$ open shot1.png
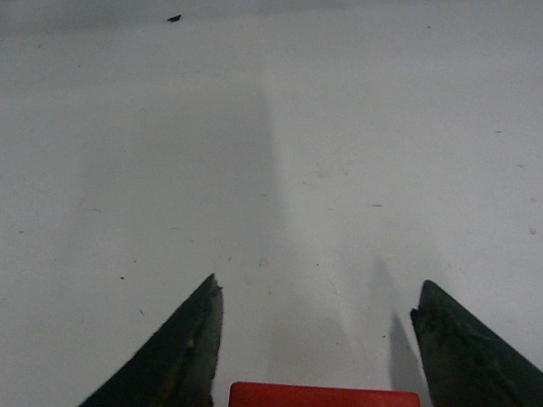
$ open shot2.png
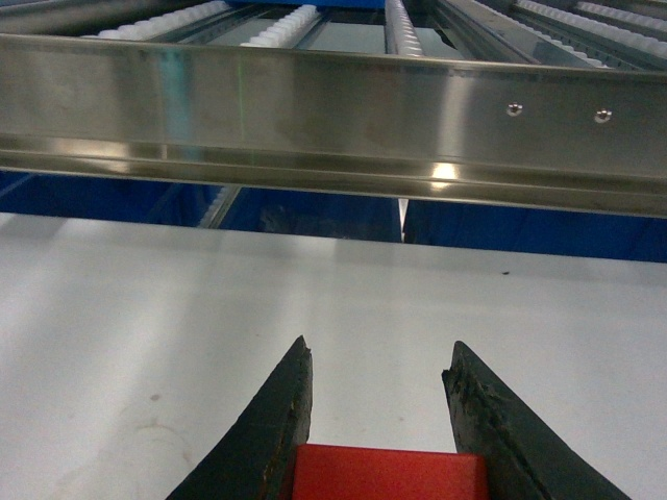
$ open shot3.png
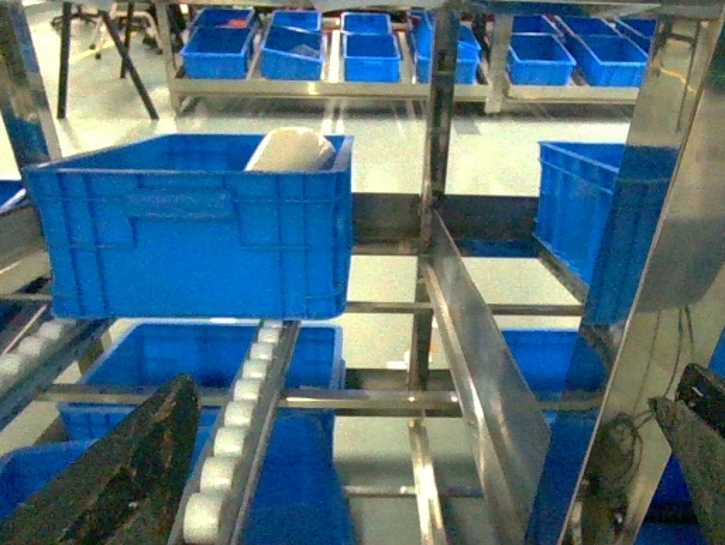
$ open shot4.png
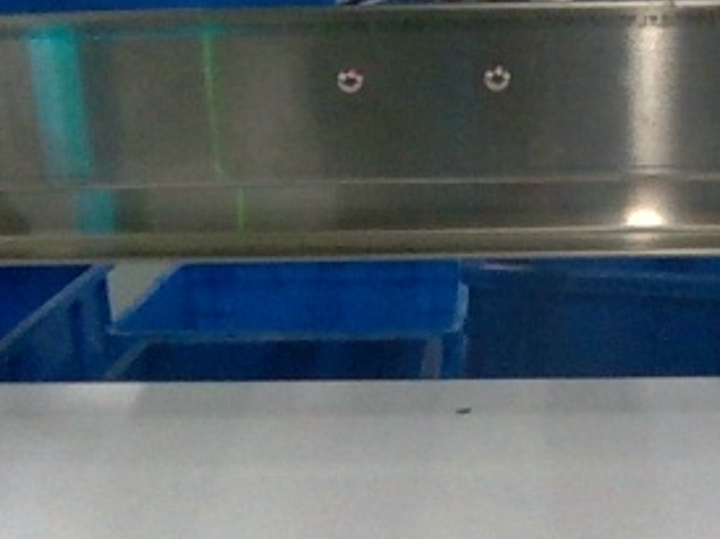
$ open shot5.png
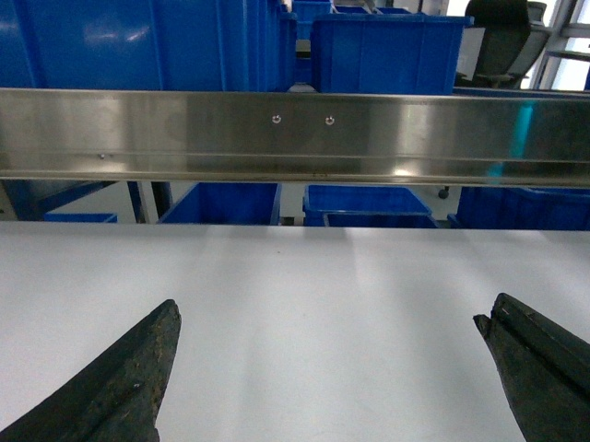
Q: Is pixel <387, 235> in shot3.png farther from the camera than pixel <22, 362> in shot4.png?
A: No.
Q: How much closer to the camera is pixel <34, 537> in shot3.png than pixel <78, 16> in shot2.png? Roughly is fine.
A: 397 mm.
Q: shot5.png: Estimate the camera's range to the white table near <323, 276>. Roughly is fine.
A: 429 mm.
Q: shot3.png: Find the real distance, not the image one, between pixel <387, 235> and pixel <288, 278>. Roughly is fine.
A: 449 mm.
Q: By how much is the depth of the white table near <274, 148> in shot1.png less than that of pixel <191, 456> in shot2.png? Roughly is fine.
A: 109 mm.
